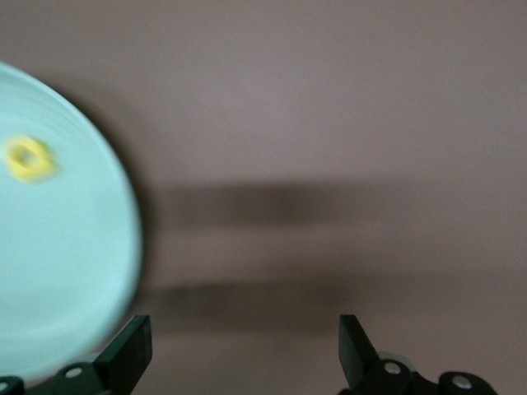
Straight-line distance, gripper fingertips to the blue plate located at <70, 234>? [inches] 5.1
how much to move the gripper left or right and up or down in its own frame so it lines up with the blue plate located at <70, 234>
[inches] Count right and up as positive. [-4.6, 1.5]
